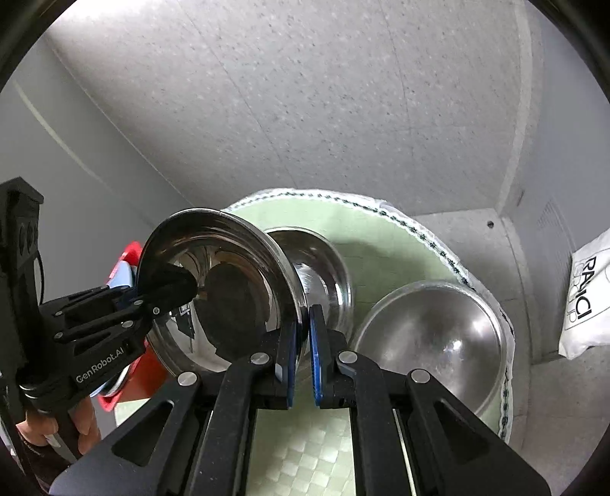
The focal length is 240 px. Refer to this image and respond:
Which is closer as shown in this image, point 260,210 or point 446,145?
point 260,210

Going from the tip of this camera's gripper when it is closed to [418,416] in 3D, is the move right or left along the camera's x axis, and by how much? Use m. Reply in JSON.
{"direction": "right", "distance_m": 0.032}

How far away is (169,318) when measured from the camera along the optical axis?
0.14 meters

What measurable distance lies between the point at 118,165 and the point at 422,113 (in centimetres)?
145.3

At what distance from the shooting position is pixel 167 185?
123.4cm

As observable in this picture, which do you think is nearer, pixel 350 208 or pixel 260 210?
pixel 350 208

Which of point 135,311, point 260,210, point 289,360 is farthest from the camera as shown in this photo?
point 260,210

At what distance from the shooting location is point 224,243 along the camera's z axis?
0.414 ft

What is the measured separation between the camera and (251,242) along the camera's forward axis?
0.12 metres

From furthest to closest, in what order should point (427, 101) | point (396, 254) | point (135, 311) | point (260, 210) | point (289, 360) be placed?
point (427, 101) → point (260, 210) → point (396, 254) → point (135, 311) → point (289, 360)

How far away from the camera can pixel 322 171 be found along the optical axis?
1.03 m

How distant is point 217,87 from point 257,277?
0.91m

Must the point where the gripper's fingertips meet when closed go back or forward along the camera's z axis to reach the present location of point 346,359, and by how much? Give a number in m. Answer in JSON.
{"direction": "back", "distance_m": 0.057}

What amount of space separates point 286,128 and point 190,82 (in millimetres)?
456

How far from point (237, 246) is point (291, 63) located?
2.615ft

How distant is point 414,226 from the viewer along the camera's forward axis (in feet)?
0.65

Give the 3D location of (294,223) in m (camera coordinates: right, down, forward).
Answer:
(-0.006, -0.030, 0.262)

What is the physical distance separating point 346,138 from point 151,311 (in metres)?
0.94

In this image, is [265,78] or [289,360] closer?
[289,360]

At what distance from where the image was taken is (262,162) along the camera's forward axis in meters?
1.03

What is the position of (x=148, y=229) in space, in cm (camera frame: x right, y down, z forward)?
(-88.2, -11.9, 115.2)

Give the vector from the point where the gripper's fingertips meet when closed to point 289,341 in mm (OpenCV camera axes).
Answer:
(-5, 0, -42)

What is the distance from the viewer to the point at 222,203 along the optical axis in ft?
4.43

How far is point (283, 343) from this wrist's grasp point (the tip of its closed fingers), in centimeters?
4.4

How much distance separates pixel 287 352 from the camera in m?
0.08

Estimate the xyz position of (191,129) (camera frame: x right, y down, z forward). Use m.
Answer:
(-0.497, -0.551, 0.880)

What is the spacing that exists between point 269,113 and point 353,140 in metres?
0.36
